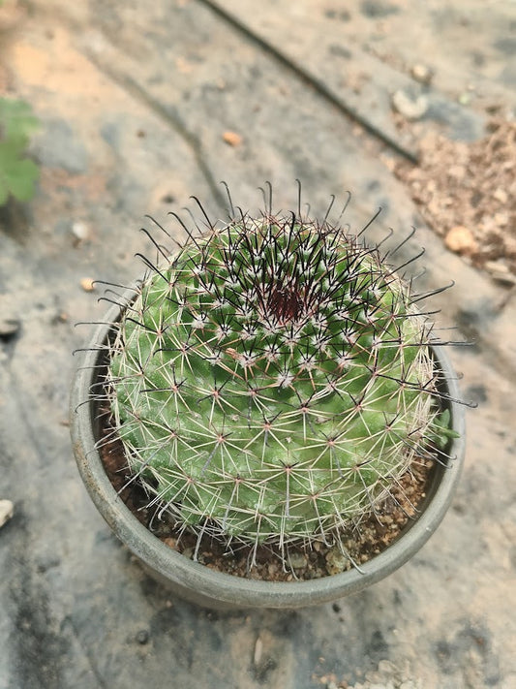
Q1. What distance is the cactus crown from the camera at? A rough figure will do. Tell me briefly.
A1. Depth: 27 cm.

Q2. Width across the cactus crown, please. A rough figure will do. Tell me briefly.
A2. 10 cm

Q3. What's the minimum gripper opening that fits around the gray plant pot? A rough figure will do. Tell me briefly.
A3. It's about 11 cm across.

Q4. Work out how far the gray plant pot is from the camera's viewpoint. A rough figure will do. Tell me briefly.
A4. Close to 29 cm.

